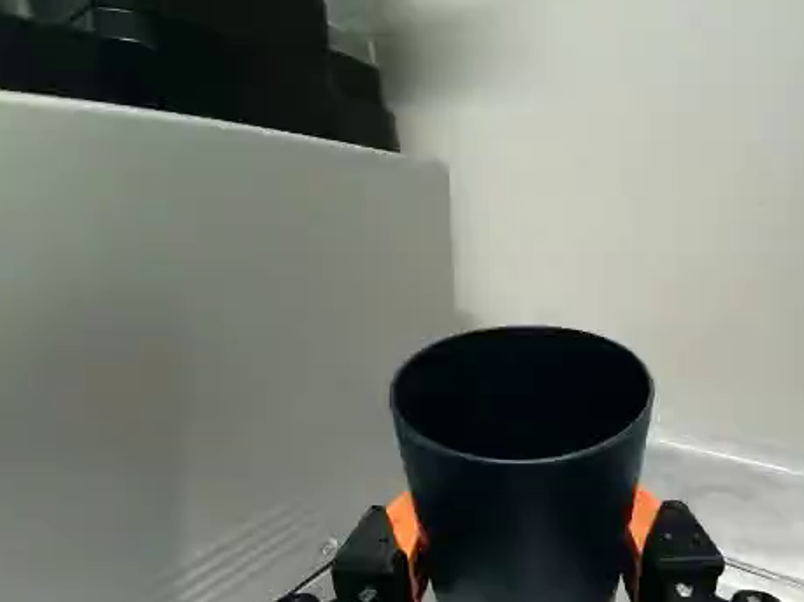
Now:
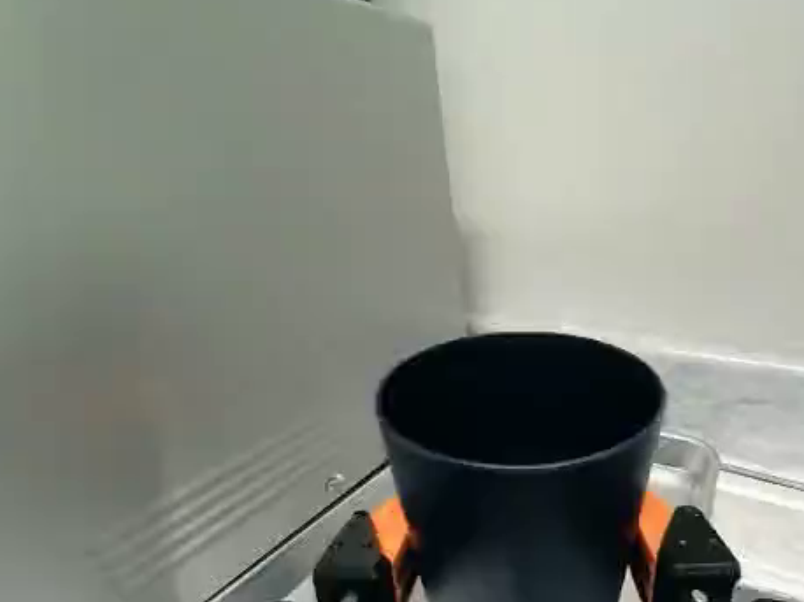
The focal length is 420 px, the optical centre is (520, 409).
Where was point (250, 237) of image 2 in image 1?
[281, 341]
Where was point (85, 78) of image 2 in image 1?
[166, 229]
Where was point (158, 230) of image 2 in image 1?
[209, 340]
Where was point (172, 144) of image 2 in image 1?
[229, 274]
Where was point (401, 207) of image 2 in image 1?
[410, 309]
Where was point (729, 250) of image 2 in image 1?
[693, 356]
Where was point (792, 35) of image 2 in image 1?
[741, 192]
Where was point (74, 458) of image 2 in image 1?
[114, 527]
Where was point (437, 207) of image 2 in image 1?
[442, 306]
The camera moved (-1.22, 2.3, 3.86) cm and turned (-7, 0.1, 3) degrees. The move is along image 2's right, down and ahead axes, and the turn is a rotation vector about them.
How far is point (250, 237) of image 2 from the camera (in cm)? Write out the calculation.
Same point in image 1: (281, 341)
Lens distortion: small
Corrected for the turn = (281, 341) rotated by (7, -0.1, -3) degrees = (269, 300)
Shift in y = 300 − 237 = 63 px
Pixels from centre = 300 − 409 = -109 px
Depth = (focal length × move down − pixels from centre × move ahead) ÷ shift = (420 × 2.3 − (-109) × 3.86) ÷ 63 = (966 − (-420.74)) ÷ 63 = 1386.74 ÷ 63 = 22.0 cm
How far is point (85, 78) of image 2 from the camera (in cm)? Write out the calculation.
Same point in image 1: (166, 229)
Lens distortion: too large to triangulate
Depth by eye ≈ 14.9 cm
